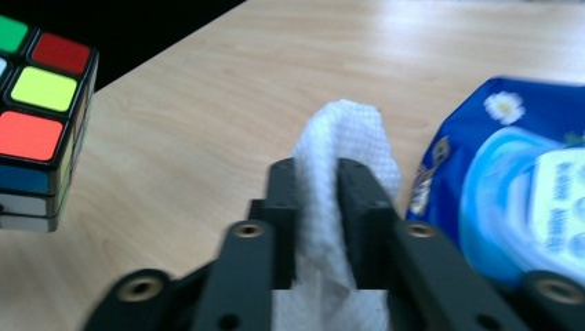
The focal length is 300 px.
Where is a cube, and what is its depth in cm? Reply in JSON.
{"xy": [47, 64], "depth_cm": 10.3}
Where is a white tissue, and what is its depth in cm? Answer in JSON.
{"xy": [323, 305], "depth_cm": 9.4}
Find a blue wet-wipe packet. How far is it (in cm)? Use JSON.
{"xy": [498, 189], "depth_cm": 15.1}
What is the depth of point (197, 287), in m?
0.064
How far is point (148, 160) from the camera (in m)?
0.291
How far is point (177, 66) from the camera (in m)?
0.425
